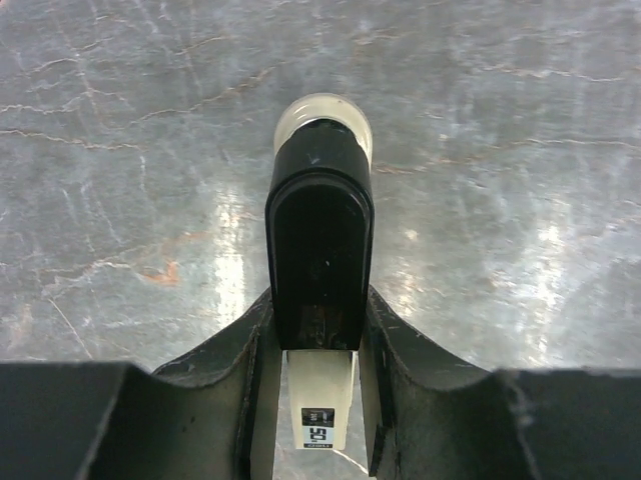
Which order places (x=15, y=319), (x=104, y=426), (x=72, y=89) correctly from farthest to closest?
1. (x=15, y=319)
2. (x=72, y=89)
3. (x=104, y=426)

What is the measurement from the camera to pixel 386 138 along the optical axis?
0.610 feet

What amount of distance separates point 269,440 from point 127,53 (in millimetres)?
167

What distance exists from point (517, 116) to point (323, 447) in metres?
0.177

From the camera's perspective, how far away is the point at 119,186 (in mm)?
183

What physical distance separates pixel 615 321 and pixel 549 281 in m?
0.050

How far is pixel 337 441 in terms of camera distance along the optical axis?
16.6 centimetres

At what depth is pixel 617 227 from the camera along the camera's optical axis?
205mm

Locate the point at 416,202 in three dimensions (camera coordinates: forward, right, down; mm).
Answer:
(194, 44, -19)

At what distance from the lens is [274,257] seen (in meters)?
0.107

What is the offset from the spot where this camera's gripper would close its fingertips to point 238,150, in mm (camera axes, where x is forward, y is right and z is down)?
(33, -39, -62)

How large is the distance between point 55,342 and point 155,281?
62 mm

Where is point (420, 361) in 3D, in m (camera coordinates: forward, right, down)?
(0.077, 0.018, 0.024)

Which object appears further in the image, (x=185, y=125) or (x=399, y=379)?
(x=185, y=125)

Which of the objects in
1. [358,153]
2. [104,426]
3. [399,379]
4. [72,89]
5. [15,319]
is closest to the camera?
[104,426]

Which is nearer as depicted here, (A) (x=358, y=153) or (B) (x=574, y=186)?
(A) (x=358, y=153)

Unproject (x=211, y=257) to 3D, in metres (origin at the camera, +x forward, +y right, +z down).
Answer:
(0.194, -0.057, 0.008)

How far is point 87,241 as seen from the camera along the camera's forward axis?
188 millimetres

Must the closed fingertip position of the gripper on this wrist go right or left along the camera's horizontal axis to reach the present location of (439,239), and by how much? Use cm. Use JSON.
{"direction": "right", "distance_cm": 5.9}

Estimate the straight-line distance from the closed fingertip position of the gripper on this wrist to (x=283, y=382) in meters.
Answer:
0.087

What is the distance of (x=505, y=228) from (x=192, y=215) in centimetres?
15.7

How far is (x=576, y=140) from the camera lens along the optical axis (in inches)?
7.59

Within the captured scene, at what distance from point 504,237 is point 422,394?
0.567 ft

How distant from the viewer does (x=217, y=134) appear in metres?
0.180

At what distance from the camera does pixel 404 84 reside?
18.1cm

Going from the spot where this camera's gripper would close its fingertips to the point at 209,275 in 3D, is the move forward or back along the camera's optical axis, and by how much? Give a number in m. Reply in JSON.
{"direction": "forward", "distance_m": 0.047}
